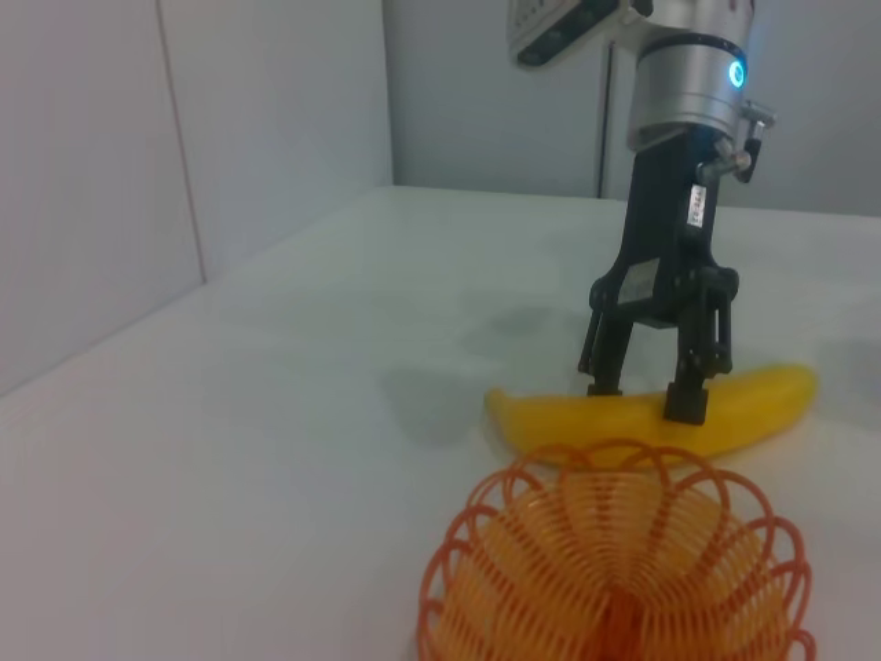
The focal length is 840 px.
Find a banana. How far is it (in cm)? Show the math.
Position in the image: (771, 400)
Opposite edges: (501, 433), (810, 405)
Span in the image = √((810 − 501)² + (433 − 405)²) = 310 px
Actual span ≈ 17.0 cm
Depth = focal length × actual span ÷ span in the image = 840 × 17.0 ÷ 310 = 46.1 cm
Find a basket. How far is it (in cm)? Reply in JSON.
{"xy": [620, 579], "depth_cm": 33.5}
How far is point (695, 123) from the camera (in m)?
0.423
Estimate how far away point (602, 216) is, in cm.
84.6
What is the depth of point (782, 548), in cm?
37.3
